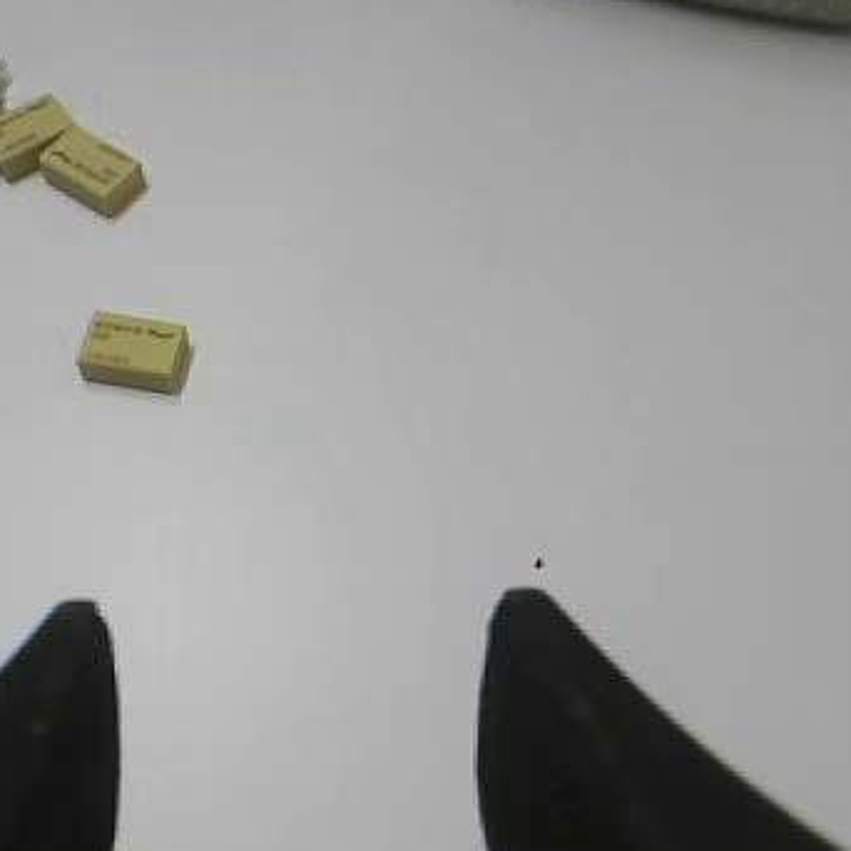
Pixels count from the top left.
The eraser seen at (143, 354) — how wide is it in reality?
0.9 inches

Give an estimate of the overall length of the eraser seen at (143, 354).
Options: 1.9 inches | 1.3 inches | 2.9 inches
1.3 inches

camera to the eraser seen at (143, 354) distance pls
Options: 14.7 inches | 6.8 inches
14.7 inches

